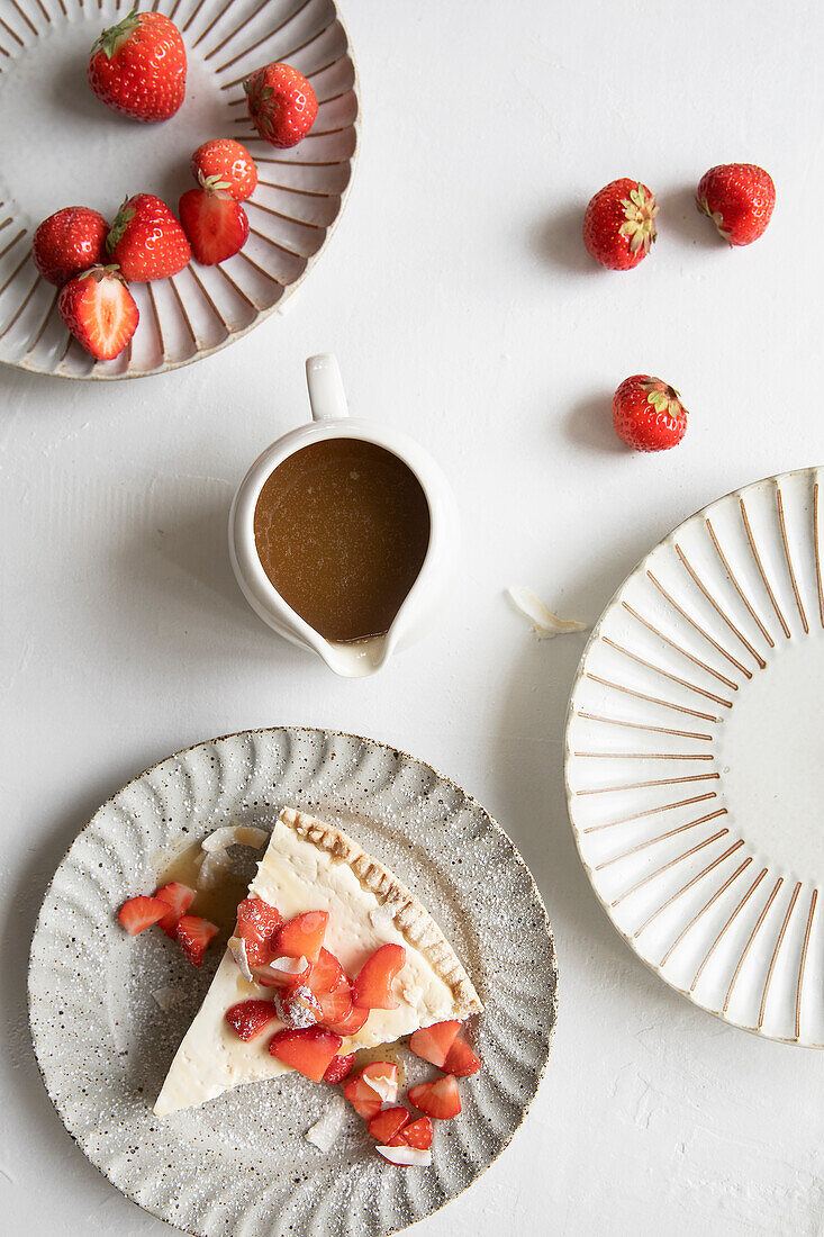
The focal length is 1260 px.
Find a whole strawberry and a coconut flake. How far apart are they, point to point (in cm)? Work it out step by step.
Whole strawberry: pixel (139, 66), depth: about 40.7 cm
Coconut flake: pixel (542, 615), depth: about 44.7 cm
Difference across the image: about 22.2 cm
Depth difference = 44.7 - 40.7 = 4.0 cm
Total distance = sqrt(difference across the image^2 + depth difference^2) = sqrt(22.2^2 + 4.0^2) = 22.6 cm
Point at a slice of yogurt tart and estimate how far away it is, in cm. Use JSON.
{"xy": [322, 978], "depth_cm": 41.9}
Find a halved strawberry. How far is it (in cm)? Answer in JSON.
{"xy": [213, 224], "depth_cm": 41.7}
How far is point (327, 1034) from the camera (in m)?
0.421
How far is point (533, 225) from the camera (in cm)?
45.0
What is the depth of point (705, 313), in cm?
45.0
